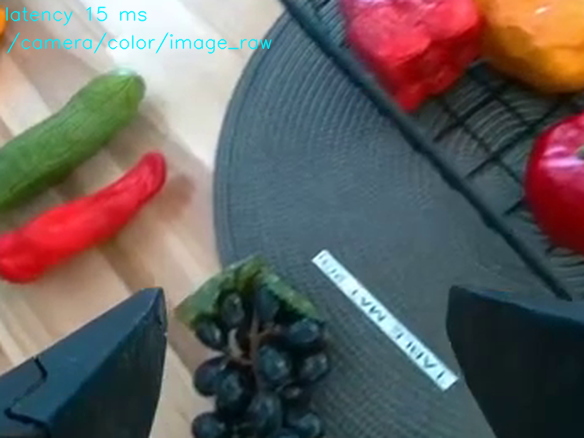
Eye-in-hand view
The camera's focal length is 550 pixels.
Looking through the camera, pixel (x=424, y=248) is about 12.1 inches away.
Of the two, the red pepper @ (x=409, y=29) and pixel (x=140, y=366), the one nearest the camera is pixel (x=140, y=366).
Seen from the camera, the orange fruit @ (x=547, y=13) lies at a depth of 10.7 inches.
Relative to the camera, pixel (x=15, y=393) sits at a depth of 2.4 inches.
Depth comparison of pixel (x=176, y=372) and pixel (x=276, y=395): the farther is pixel (x=176, y=372).
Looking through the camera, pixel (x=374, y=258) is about 12.2 inches away.
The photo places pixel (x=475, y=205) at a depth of 12.1 inches.
